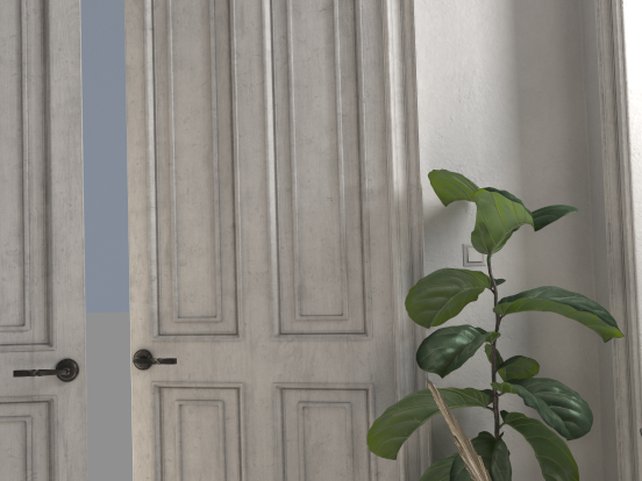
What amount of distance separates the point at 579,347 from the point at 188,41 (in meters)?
1.84

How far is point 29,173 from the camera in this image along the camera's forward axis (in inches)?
140

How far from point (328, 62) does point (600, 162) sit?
1.02 m

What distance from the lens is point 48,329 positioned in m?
3.55

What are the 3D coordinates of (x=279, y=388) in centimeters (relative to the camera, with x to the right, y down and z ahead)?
(-15, 54, 378)

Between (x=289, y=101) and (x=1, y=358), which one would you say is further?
(x=289, y=101)

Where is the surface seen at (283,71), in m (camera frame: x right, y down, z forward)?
(-0.14, -0.63, 3.81)

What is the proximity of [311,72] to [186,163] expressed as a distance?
593 mm

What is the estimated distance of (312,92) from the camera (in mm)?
3775

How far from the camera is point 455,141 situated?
3.68 m

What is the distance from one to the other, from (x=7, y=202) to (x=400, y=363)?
1479mm

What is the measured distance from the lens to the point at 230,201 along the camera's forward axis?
3857 millimetres

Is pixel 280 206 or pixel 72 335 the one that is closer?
pixel 72 335

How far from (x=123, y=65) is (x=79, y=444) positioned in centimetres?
4116

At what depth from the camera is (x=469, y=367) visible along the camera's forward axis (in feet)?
12.0

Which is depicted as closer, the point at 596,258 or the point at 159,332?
the point at 596,258

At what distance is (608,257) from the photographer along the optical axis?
3.45m

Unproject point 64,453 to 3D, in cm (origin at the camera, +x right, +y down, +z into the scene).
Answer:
(-88, 73, 352)

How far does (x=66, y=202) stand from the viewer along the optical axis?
355 cm

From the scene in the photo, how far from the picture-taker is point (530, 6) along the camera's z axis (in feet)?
12.2

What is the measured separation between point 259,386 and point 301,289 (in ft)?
1.27
